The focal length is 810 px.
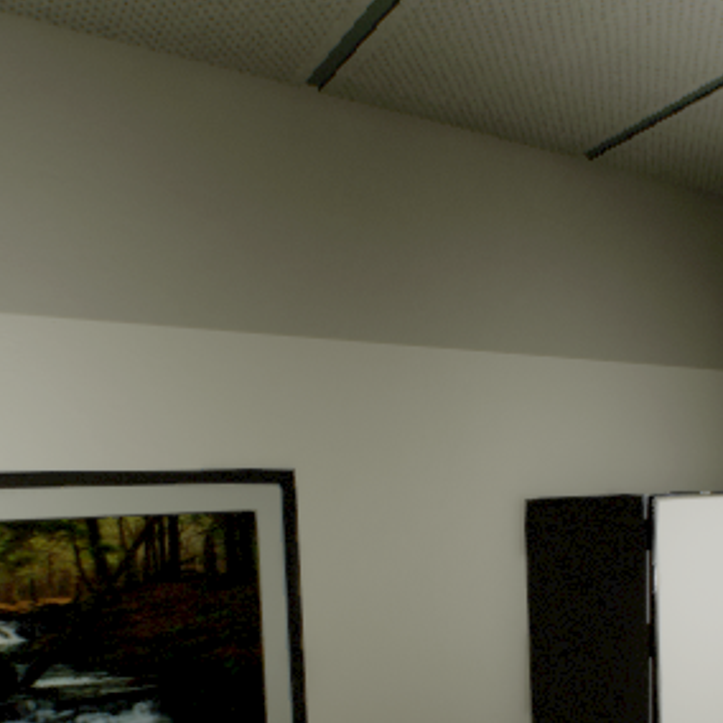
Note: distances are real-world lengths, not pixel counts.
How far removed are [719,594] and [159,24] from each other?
204 centimetres

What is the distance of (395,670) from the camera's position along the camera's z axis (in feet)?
7.68

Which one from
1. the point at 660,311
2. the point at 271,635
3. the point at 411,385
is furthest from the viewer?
the point at 660,311

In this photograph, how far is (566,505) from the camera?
2.36 m

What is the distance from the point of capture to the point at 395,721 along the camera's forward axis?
2.31 meters

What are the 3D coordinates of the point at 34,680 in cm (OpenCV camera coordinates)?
(-77, 77, 195)

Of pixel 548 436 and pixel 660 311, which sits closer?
pixel 548 436

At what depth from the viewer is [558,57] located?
7.65 ft

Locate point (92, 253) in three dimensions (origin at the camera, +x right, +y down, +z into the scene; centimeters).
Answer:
(-64, -24, 221)

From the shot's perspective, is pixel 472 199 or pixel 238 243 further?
pixel 472 199

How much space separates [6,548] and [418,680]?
1188 millimetres

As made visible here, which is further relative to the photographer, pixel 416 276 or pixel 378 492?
pixel 416 276

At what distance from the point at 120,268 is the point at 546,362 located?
134 centimetres

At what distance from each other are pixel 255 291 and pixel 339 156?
1.60 feet

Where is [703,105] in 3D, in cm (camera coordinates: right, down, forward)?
(105, -75, 257)

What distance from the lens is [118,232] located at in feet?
7.36

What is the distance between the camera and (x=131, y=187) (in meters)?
2.28

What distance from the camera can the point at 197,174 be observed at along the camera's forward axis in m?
2.36

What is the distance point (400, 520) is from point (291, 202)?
0.95 meters

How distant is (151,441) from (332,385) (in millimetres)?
529

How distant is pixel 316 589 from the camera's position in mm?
2286

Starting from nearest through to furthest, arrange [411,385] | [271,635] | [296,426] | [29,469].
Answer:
[29,469], [271,635], [296,426], [411,385]

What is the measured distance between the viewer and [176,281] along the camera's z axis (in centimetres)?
228
